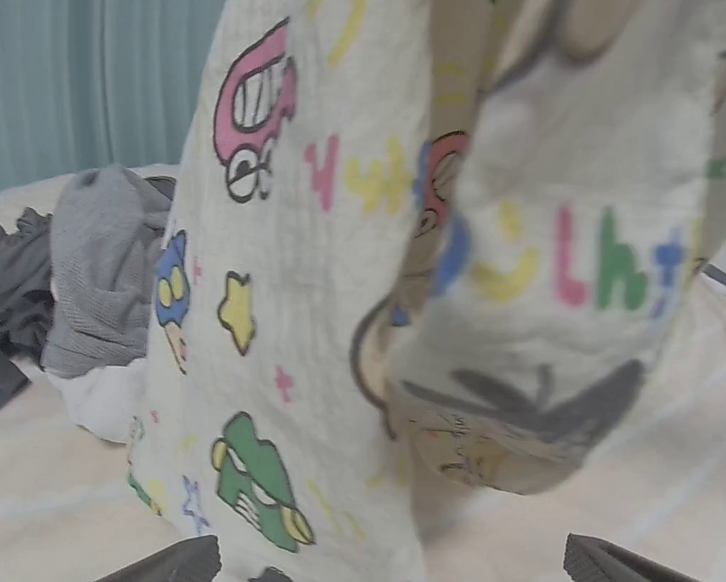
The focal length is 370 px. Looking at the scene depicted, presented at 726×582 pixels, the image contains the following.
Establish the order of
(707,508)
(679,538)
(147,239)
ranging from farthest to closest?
1. (147,239)
2. (707,508)
3. (679,538)

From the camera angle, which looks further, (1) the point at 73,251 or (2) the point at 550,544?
(1) the point at 73,251

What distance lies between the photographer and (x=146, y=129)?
1.190 m

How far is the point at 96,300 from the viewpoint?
10.51 inches

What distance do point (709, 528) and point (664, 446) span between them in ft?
0.310

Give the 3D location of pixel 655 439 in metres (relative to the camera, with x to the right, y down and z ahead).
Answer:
(0.291, 0.137, 0.280)

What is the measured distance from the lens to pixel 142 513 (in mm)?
194

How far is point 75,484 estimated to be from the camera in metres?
0.202

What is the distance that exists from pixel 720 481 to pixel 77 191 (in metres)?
0.713

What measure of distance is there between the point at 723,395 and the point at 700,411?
0.304 feet

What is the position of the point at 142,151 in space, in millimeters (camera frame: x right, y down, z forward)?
(-787, -519, 1215)

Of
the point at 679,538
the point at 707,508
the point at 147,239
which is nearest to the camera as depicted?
the point at 679,538

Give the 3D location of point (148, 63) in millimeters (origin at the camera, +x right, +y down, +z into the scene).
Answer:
(-722, -789, 1089)

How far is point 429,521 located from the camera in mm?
211

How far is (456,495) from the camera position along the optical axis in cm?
23.0

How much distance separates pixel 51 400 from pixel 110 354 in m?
0.089

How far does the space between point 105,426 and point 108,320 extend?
0.281 feet

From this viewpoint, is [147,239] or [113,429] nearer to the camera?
[113,429]

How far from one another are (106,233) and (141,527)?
0.819 feet

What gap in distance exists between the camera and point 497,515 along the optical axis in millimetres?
217

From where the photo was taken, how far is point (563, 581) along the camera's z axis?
0.171 metres

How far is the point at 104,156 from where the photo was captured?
1145mm

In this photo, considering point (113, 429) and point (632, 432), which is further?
point (632, 432)
